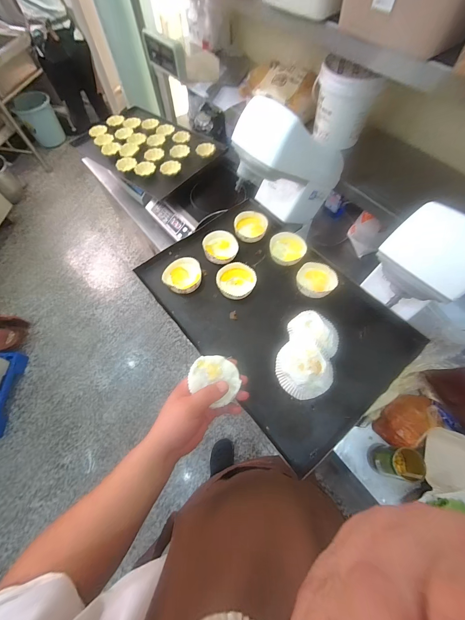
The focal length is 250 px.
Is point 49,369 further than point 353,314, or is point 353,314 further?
point 49,369

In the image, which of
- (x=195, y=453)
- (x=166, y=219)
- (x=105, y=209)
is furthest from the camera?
(x=105, y=209)

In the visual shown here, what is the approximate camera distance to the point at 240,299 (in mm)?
617

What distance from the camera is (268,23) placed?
3.426ft

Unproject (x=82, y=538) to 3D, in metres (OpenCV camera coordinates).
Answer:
(-0.174, 0.266, 0.290)

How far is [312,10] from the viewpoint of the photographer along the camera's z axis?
22.75 inches

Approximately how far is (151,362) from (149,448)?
1.378 m

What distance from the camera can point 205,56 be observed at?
108.5cm

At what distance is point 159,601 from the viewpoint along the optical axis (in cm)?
20.3

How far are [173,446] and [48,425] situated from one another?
5.245ft

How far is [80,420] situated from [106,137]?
150.6 cm

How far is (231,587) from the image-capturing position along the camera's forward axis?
8.67 inches

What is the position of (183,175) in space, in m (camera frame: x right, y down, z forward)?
(-0.192, -0.528, 1.012)

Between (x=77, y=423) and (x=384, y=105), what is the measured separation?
6.756 feet

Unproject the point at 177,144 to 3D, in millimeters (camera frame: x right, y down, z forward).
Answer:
(-234, -703, 1098)

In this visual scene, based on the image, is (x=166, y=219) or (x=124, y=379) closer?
(x=166, y=219)

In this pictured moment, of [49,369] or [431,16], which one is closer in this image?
[431,16]

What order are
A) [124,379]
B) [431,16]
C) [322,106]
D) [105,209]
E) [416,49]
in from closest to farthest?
1. [431,16]
2. [416,49]
3. [322,106]
4. [124,379]
5. [105,209]

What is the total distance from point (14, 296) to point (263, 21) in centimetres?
223.8

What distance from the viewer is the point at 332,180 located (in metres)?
0.726

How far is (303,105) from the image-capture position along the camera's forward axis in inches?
32.46

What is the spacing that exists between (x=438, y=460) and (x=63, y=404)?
71.52 inches

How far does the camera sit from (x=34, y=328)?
1760 mm
